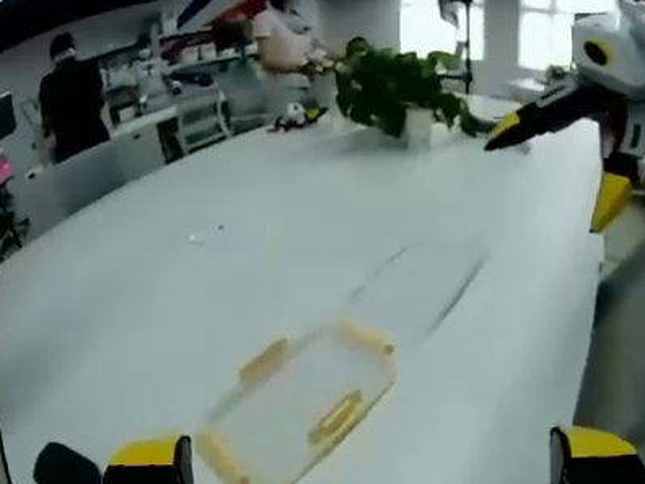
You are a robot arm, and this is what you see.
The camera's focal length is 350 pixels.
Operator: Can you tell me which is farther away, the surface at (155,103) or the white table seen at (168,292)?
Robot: The surface at (155,103) is further away.
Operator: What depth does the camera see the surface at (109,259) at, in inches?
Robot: I'd estimate 22.5 inches.
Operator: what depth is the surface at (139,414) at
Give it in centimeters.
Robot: That's 29.1 centimeters.
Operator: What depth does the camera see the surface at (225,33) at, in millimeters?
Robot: Maybe 3466 millimeters.
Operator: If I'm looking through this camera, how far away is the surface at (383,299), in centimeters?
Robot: Around 40.2 centimeters.
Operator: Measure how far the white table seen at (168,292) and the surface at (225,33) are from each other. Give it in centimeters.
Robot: Approximately 406.3 centimeters.
